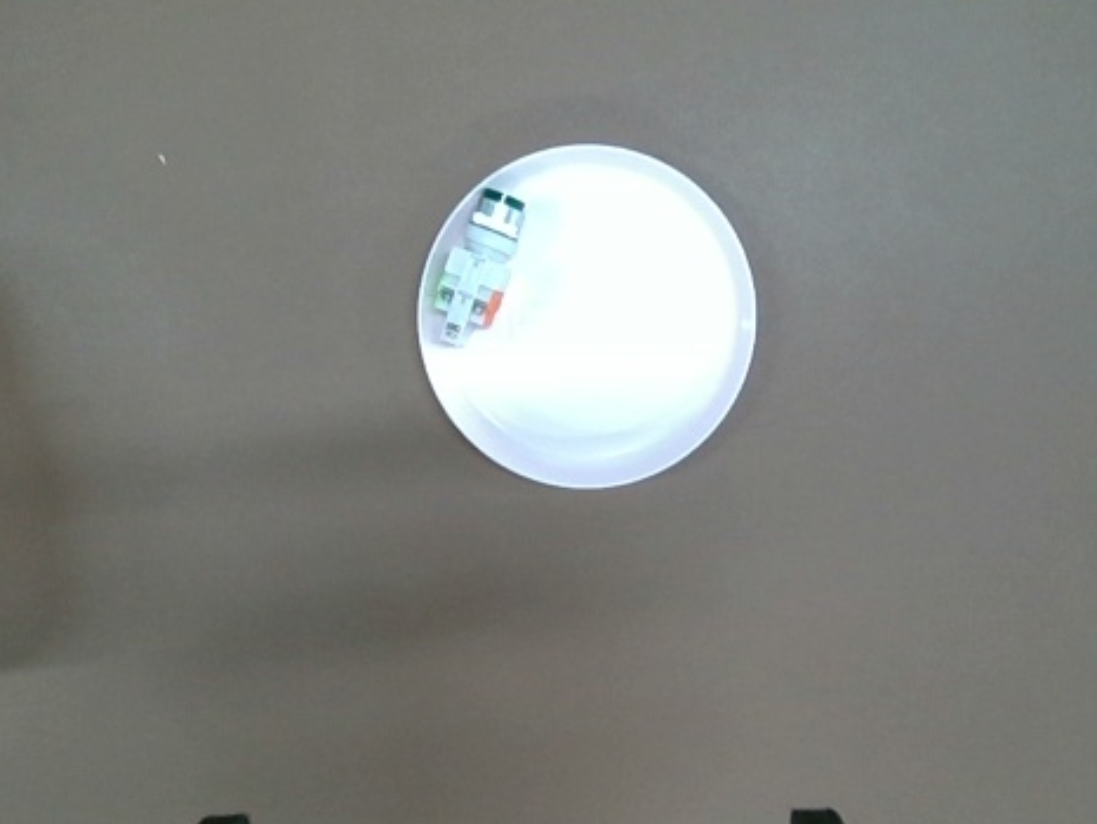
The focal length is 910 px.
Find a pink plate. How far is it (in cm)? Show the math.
Pixel: (625, 380)
Endpoints: (587, 144), (587, 488)
Span in pixels = 488 - 144 = 344 px
True span ≈ 18.7 cm
Distance = focal length * true span / span in pixels = 910 * 18.7 / 344 = 49.5 cm
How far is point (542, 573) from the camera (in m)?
0.544
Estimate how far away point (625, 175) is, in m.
0.490
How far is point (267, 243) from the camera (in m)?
0.508
